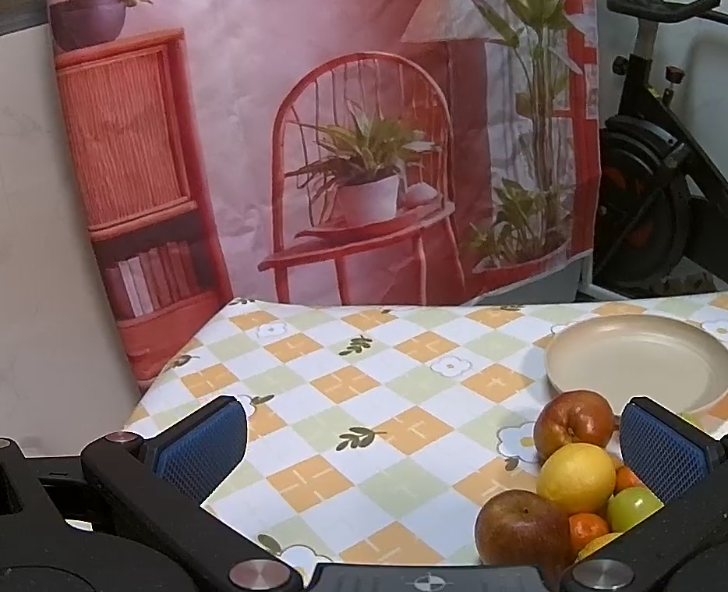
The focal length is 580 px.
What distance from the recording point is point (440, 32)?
1091 mm

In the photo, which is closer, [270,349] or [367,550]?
[367,550]

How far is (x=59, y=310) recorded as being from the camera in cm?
114.0

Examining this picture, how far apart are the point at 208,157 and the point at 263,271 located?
23.5 cm

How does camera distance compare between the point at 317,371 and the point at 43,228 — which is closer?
the point at 317,371

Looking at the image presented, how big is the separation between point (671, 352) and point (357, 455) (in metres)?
0.346

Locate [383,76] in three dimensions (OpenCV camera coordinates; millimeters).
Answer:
(32, -418, 1059)

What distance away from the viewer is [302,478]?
48.2 centimetres

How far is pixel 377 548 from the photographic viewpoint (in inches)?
15.84

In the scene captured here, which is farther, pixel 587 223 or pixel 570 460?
pixel 587 223

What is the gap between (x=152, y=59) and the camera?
829mm

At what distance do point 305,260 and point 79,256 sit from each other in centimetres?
49.2

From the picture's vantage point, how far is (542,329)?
0.665 m

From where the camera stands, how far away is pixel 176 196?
0.926 m

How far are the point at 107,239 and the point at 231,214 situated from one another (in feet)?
0.733

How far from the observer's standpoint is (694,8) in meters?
0.982

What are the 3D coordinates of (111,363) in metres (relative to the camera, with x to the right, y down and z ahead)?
(-0.576, 0.155, 1.234)

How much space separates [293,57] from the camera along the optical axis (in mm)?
954

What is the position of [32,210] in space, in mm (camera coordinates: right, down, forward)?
(-685, -162, 1050)

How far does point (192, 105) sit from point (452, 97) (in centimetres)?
54.7

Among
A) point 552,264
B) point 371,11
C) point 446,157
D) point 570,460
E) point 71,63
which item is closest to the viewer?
point 570,460

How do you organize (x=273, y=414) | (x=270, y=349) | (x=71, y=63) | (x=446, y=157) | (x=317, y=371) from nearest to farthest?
1. (x=273, y=414)
2. (x=317, y=371)
3. (x=270, y=349)
4. (x=71, y=63)
5. (x=446, y=157)

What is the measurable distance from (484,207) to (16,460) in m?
1.281
